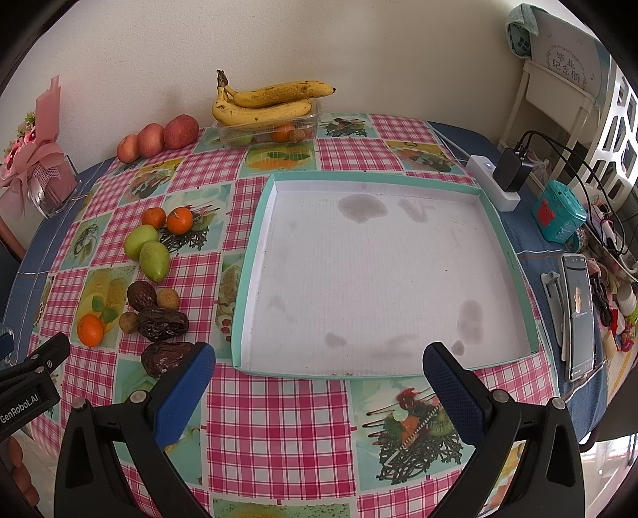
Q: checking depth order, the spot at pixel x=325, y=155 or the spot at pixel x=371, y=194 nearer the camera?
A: the spot at pixel x=371, y=194
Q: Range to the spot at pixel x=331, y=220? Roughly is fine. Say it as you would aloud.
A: twenty-eight centimetres
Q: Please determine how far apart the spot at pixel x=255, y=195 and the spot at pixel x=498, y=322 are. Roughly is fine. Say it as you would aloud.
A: thirty-four centimetres
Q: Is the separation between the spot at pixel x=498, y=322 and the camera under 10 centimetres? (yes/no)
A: no
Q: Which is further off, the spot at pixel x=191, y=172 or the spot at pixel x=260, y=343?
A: the spot at pixel x=191, y=172
